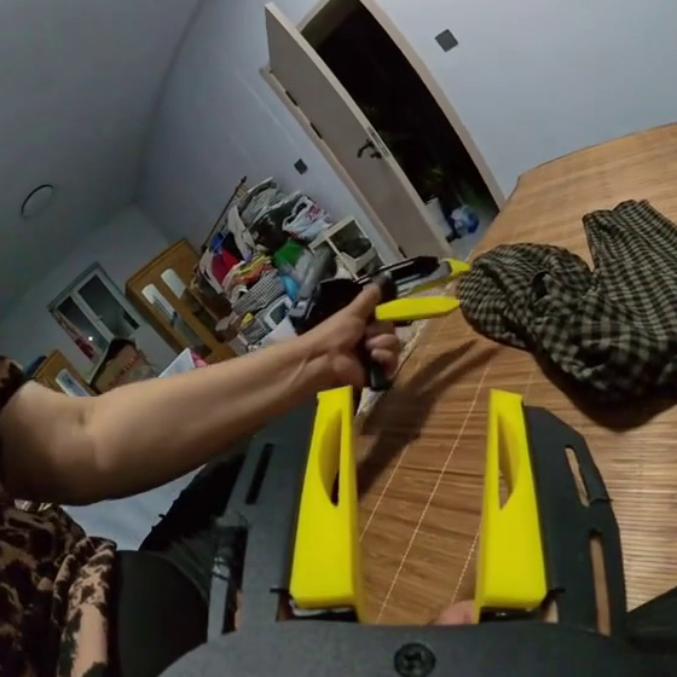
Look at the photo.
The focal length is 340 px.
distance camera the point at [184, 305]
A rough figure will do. 448 cm
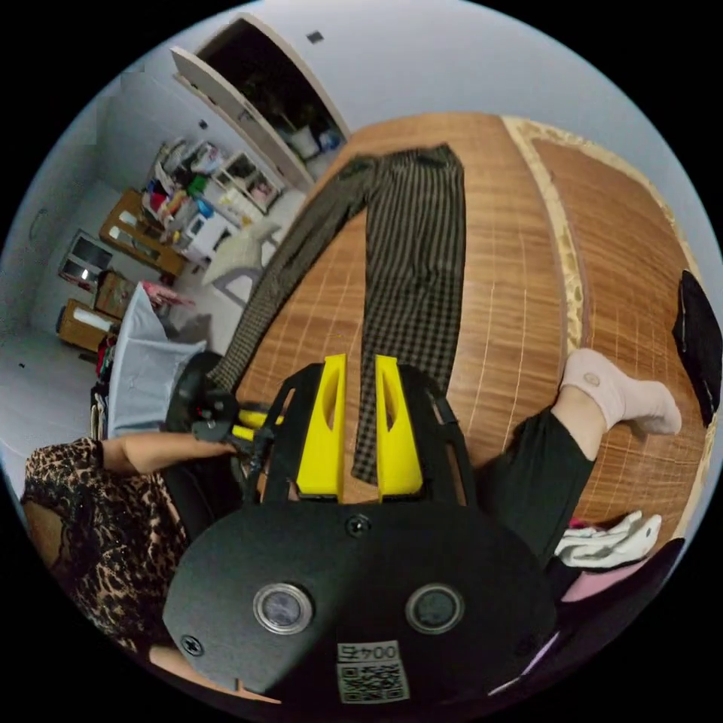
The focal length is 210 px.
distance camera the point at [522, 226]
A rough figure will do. 33 cm
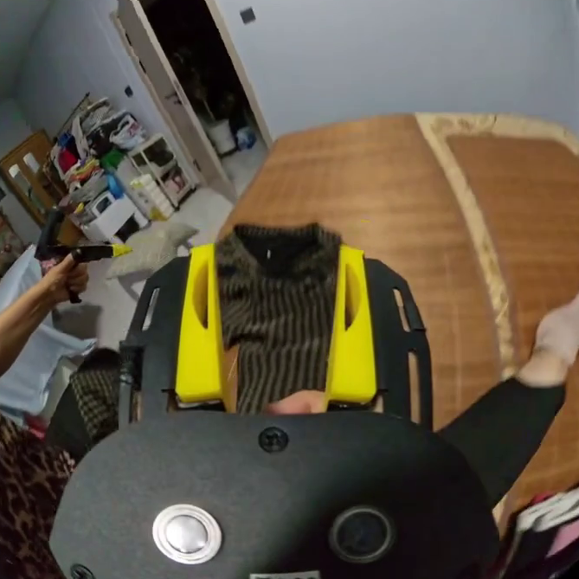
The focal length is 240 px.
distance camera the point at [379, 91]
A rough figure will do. 127 cm
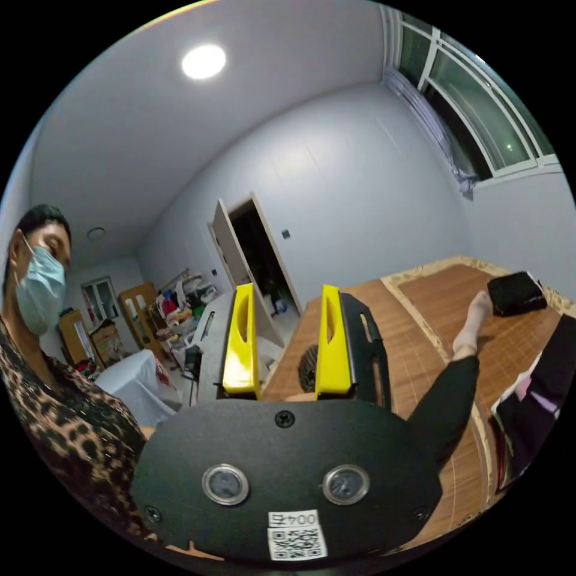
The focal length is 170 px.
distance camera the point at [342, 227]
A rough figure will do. 205 cm
